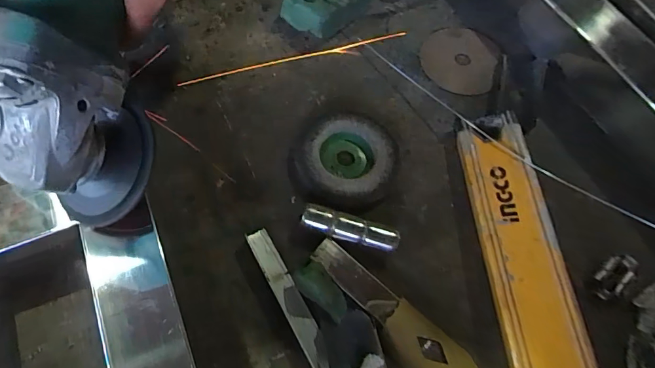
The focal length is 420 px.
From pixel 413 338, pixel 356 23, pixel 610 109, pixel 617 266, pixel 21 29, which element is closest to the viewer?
pixel 21 29

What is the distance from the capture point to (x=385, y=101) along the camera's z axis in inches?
16.81

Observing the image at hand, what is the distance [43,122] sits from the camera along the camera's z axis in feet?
0.634

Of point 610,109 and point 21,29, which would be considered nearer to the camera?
point 21,29

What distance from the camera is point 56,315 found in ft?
1.008

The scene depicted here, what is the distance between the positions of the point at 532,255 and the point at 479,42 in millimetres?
231

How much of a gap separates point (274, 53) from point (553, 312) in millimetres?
328

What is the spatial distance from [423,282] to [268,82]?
23.4 cm

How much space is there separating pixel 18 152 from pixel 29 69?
1.99 inches

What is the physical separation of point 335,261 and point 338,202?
0.051 m

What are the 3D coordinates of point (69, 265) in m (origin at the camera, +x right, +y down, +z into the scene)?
(-0.215, 0.068, 0.321)

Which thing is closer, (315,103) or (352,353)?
(352,353)

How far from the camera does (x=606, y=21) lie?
43.1 cm

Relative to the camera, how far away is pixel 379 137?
39.1 cm

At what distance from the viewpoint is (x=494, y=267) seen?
34.7 centimetres

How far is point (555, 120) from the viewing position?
0.426 metres

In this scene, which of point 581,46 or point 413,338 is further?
point 581,46

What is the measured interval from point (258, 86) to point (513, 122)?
23.3 centimetres

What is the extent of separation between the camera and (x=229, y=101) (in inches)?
15.82

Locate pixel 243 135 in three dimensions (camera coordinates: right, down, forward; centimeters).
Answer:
(-8.1, -4.6, 39.0)

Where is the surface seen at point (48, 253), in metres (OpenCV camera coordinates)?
(-0.233, 0.058, 0.320)

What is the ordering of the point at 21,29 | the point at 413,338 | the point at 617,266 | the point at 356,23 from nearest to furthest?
the point at 21,29 → the point at 413,338 → the point at 617,266 → the point at 356,23

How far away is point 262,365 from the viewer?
12.47 inches
